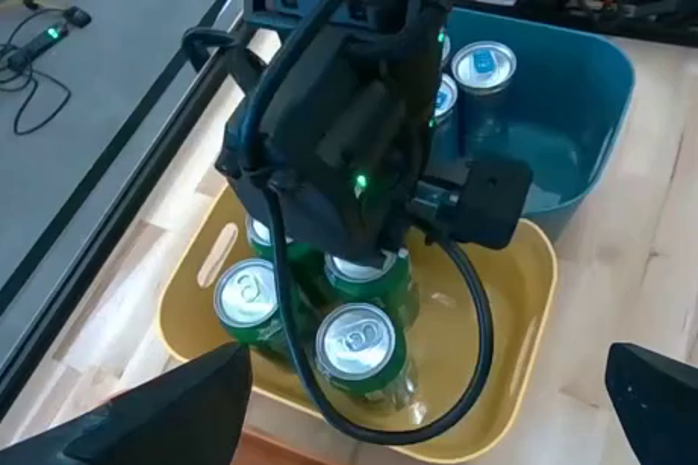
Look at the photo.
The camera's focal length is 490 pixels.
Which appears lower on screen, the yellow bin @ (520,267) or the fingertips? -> The fingertips.
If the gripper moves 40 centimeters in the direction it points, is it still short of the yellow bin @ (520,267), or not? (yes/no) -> No.
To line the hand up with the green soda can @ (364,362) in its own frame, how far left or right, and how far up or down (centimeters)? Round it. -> left by 3 / down by 11
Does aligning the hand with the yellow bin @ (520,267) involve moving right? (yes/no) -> Yes.
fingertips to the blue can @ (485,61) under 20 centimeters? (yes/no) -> No.
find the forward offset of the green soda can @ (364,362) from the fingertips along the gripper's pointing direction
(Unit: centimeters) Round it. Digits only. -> 19
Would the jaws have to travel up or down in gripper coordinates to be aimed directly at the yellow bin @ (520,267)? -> down
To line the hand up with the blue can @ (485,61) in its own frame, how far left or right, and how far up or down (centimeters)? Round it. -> right by 7 / up by 9
